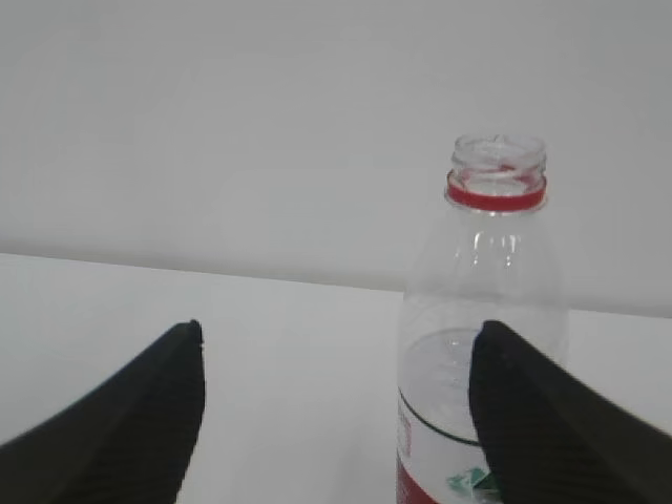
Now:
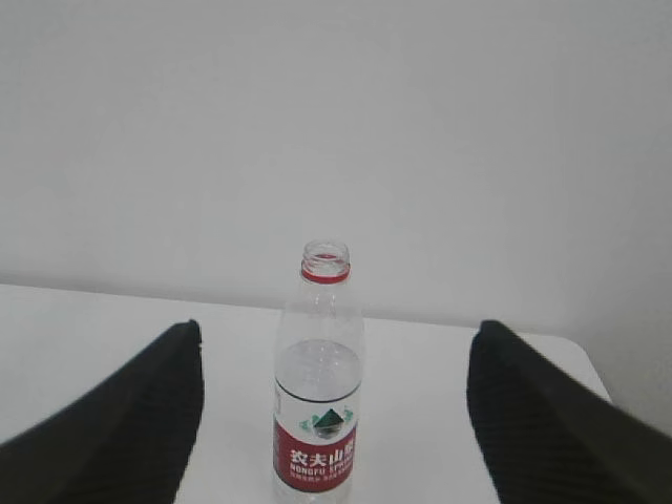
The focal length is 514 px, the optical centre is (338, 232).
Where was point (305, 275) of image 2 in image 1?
[454, 196]
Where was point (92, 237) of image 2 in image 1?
[163, 209]
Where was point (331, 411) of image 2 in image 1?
hidden
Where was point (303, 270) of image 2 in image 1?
[452, 186]
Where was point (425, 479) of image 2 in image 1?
out of view
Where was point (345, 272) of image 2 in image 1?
[538, 190]
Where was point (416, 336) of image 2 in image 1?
[589, 332]
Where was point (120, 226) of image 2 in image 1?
[192, 192]
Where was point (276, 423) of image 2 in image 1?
[402, 470]
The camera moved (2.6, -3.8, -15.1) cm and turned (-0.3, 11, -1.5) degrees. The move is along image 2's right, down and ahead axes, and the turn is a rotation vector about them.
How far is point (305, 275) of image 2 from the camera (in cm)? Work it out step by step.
Same point in image 1: (454, 196)
Lens distortion: small
Corrected for the turn = (454, 196) rotated by (0.3, -11, 1.5) degrees = (354, 196)
Shift in y = 196 - 275 = -79 px
Pixels from centre = 196 - 232 = -36 px
Depth = (focal length · move down - pixels from centre · move ahead) / shift = (514 · (-3.8) - (-36) · (-15.1)) / (-79) = (-1953.2 - 543.6) / (-79) = -2496.8 / (-79) = 31.6 cm
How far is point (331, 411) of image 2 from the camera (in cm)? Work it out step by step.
Same point in image 1: hidden, so can't triangulate
Depth by eye ≈ 34.1 cm
